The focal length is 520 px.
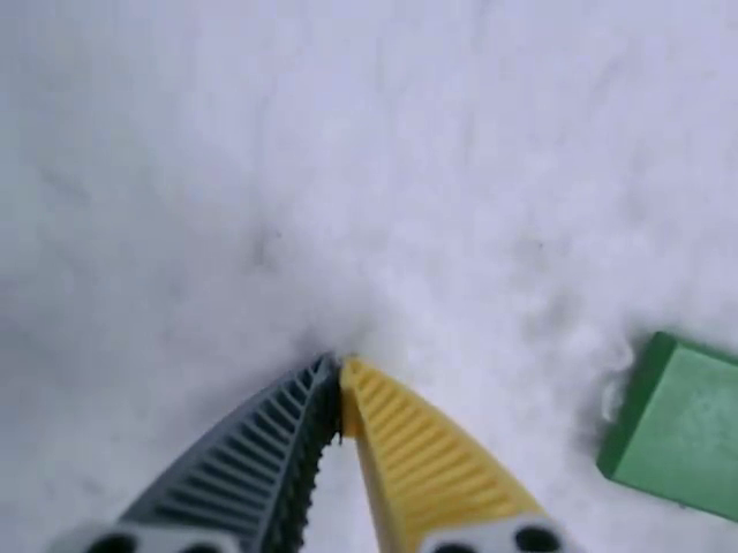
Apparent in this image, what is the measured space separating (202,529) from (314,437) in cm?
3.1

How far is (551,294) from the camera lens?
0.389 feet

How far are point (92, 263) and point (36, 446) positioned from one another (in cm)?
5.1

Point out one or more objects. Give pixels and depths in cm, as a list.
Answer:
- green square [675,427]: 11.4 cm
- white bench [347,138]: 11.3 cm

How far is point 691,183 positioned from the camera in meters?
0.11

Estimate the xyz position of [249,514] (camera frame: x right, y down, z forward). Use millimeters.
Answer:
(-18, 35, 78)

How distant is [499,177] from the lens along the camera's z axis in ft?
0.37

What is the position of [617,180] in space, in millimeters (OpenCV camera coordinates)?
(54, -21, 113)

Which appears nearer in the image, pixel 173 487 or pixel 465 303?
pixel 173 487

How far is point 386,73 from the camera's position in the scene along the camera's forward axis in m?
0.11

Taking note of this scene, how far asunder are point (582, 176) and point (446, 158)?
0.097ft

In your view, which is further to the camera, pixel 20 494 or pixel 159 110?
pixel 20 494

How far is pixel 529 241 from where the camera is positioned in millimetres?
116

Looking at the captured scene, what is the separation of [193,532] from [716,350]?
0.381 ft

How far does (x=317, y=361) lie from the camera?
119mm

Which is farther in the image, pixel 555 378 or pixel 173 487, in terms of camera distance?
pixel 555 378

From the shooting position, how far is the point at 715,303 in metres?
0.12

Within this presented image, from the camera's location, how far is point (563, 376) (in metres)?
0.12
